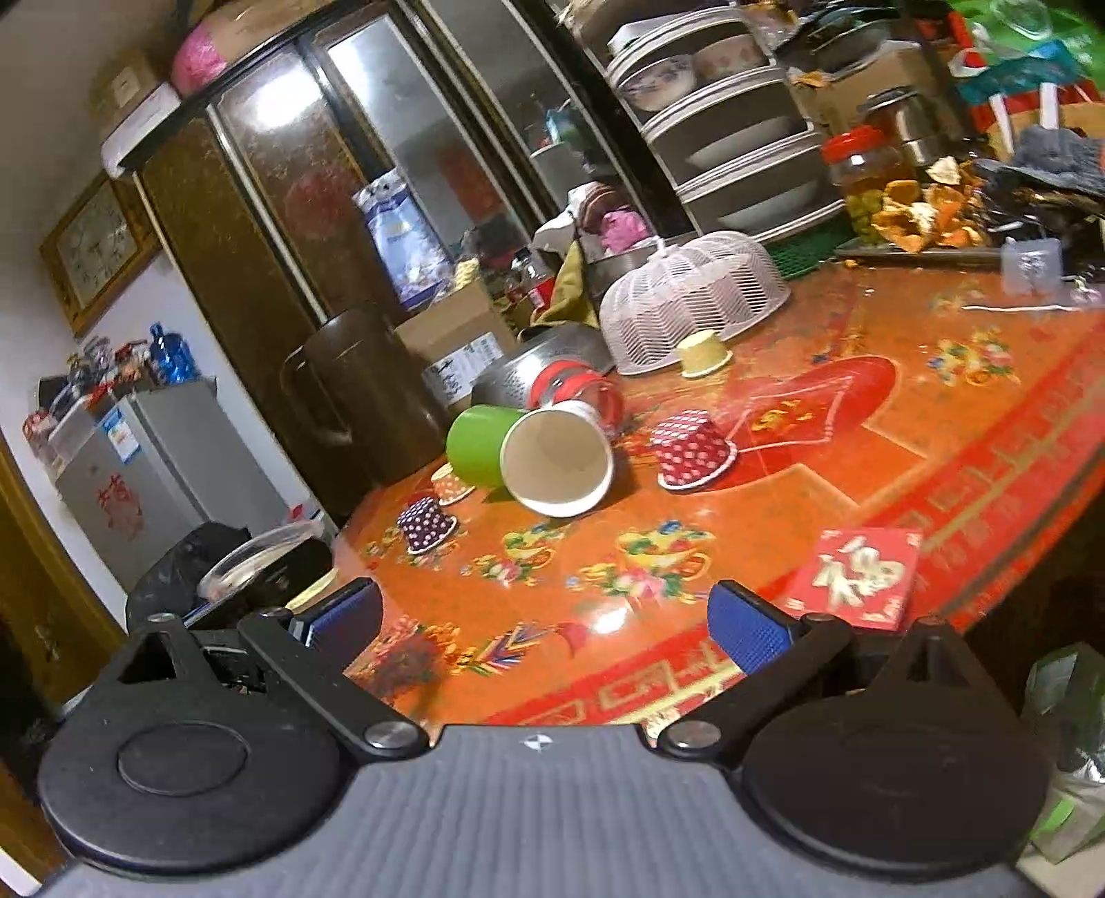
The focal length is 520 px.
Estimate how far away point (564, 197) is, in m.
1.254
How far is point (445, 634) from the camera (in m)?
0.295
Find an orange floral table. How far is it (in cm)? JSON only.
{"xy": [795, 526], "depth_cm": 21.4}
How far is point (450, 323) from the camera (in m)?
0.832
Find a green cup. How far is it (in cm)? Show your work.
Location: (477, 443)
Endpoints: (467, 483), (492, 406)
Size in the image = √((492 − 467)² + (483 − 406)²) = 81 px
Real size ≈ 7.0 cm
Depth = focal length × real size / size in the image = 520 × 7.0 / 81 = 44.9 cm
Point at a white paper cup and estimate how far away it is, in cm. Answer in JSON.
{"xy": [560, 460], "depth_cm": 33.3}
